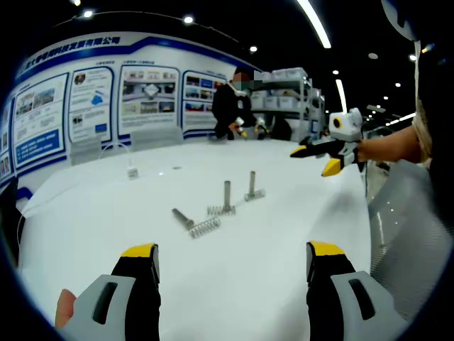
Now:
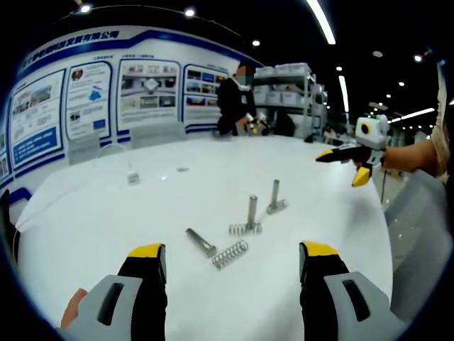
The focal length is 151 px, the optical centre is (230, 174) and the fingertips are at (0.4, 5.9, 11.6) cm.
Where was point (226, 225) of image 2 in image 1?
[206, 207]
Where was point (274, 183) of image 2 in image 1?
[251, 174]
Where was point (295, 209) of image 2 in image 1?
[272, 198]
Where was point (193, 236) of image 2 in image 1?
[177, 214]
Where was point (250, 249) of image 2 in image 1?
[223, 226]
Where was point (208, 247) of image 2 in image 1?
[187, 221]
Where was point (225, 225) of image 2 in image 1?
[206, 207]
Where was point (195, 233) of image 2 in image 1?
[179, 212]
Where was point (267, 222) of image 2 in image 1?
[244, 207]
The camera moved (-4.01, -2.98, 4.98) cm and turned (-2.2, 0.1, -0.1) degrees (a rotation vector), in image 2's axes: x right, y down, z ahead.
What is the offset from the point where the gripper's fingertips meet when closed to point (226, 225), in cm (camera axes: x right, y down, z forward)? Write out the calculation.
Same point in image 1: (206, 207)
Lens distortion: small
Without the rotation = (206, 207) rotated by (2.2, -0.1, 0.1) degrees = (206, 201)
Parallax in y = 201 − 225 = -24 px
Pixels from centre = 201 − 174 = 27 px
Depth = (focal length × move down − pixels from centre × move ahead) / parallax = (151 × (-2.98) − 27 × 4.98) / (-24) = (-449.98 − 134.46) / (-24) = -584.44 / (-24) = 24.4 cm
Right of the camera ≈ -0.6 cm
Down from the camera ≈ 8.6 cm
From the fingertips = (right, down, depth) − fingertips = (-0.6, 8.6, 24.4) − (0.4, 5.9, 11.6) = (-1.0, 2.7, 12.8) cm
Between the fingers? no
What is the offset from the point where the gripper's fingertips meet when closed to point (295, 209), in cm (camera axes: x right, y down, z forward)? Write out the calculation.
Same point in image 1: (272, 198)
Lens distortion: too large to triangulate
Estimated depth ≈ 28.3 cm
Right of the camera ≈ 13.4 cm
Down from the camera ≈ 7.3 cm
From the fingertips = (right, down, depth) − fingertips = (13.4, 7.3, 28.3) − (0.4, 5.9, 11.6) = (13.0, 1.4, 16.7) cm
Between the fingers? no
